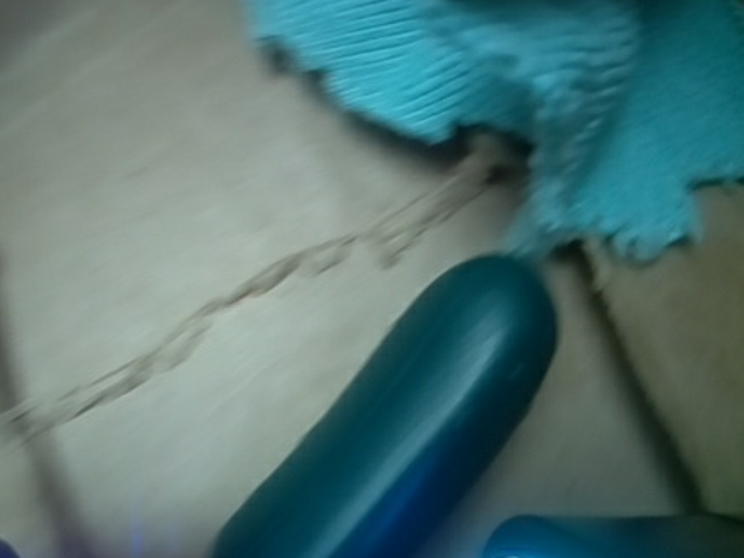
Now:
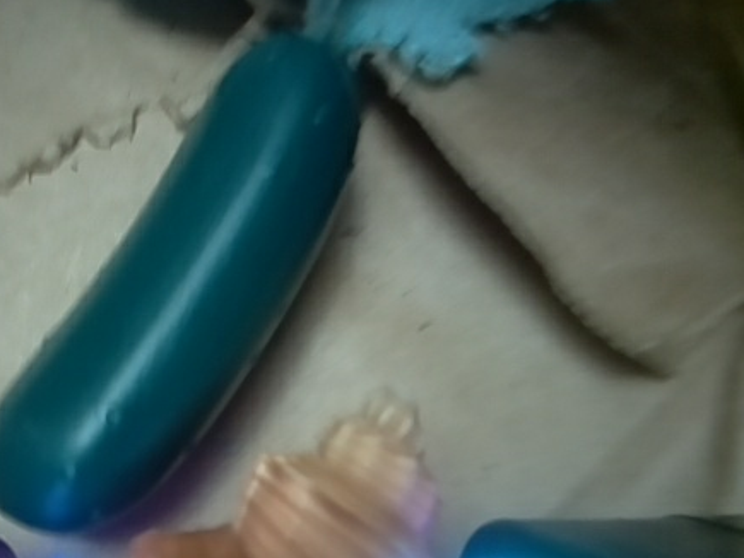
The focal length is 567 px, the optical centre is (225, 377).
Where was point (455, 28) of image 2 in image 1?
[678, 193]
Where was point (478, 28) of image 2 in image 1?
[702, 185]
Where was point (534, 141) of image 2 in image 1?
[726, 340]
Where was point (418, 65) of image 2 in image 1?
[628, 252]
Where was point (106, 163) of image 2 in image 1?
[314, 293]
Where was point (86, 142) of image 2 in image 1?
[300, 270]
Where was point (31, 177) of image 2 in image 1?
[250, 297]
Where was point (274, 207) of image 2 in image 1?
[464, 426]
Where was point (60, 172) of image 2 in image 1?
[275, 294]
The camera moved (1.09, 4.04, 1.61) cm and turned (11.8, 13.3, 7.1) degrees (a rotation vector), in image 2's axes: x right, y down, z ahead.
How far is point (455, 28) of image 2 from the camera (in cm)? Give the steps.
Same point in image 1: (678, 193)
Lens distortion: too large to triangulate
Depth ≈ 8.9 cm
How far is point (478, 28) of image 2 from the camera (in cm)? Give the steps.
Same point in image 1: (702, 185)
Lens distortion: too large to triangulate
Depth ≈ 9.5 cm
